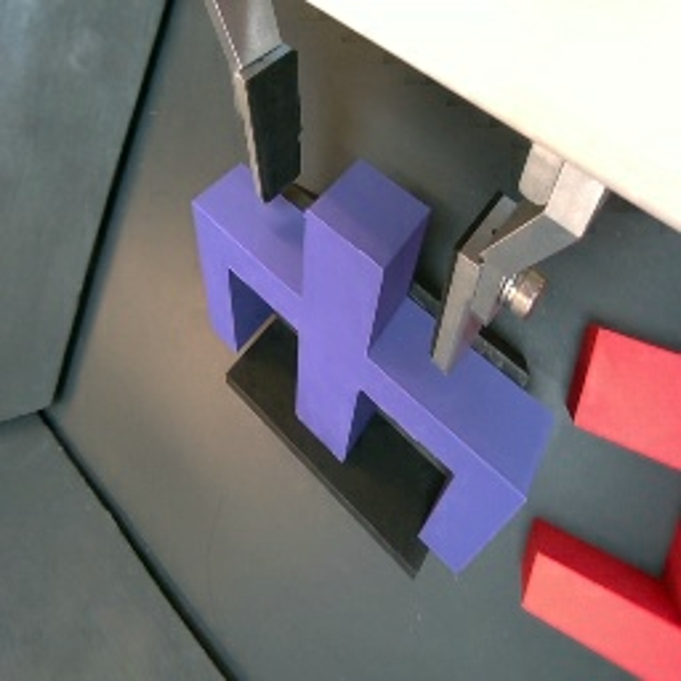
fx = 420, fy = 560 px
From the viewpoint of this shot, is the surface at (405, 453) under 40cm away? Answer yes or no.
yes
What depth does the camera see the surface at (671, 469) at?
17.6cm
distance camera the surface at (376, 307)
13.4cm
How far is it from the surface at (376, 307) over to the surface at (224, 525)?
19.1cm
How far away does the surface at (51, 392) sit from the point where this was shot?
32.4cm
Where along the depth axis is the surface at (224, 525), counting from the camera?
27.3cm
